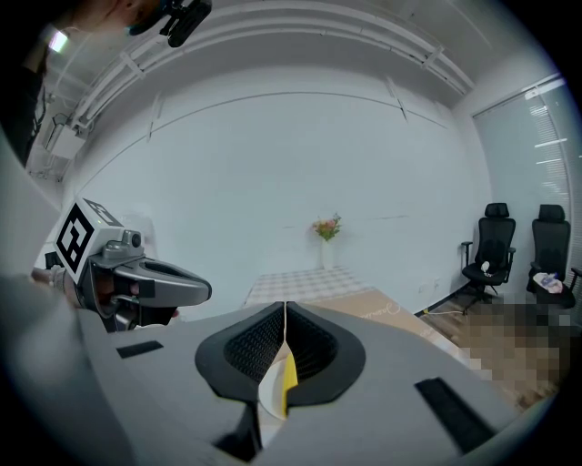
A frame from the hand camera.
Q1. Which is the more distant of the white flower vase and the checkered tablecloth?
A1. The more distant is the white flower vase.

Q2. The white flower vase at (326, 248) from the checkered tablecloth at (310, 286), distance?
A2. They're about 0.285 meters apart.

